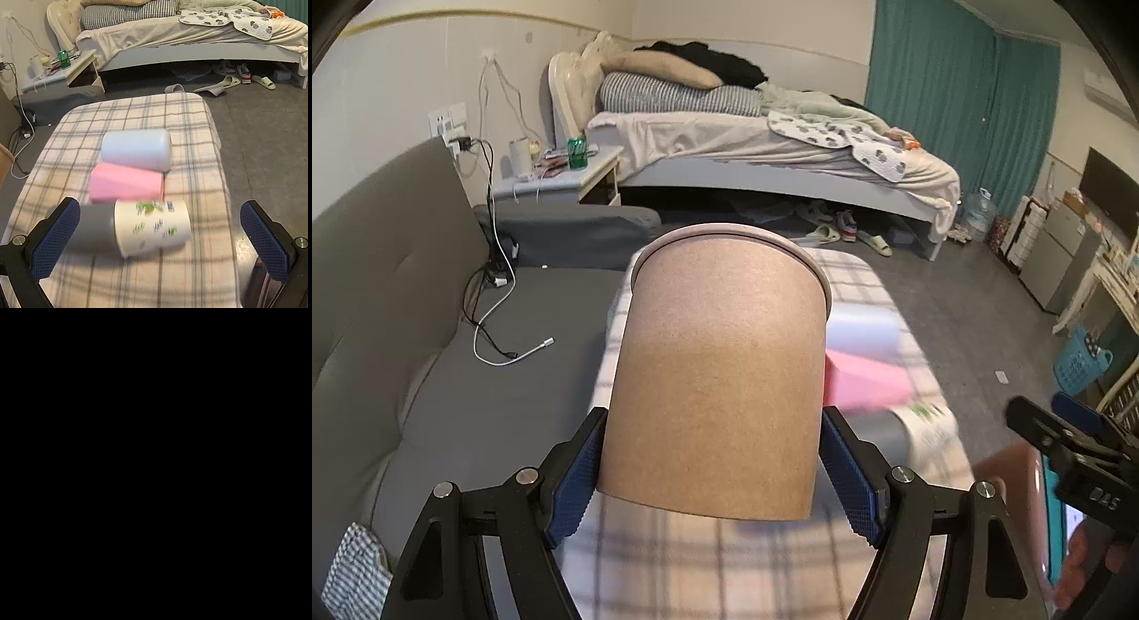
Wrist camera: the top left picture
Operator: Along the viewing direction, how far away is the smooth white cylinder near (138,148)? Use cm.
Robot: 28 cm.
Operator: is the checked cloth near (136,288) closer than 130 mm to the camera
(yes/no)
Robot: No.
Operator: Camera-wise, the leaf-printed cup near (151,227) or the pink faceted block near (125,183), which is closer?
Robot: The leaf-printed cup.
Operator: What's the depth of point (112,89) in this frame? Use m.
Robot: 1.66 m.
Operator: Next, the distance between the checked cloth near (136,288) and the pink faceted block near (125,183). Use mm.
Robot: 140 mm.
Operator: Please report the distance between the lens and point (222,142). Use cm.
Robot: 105 cm.
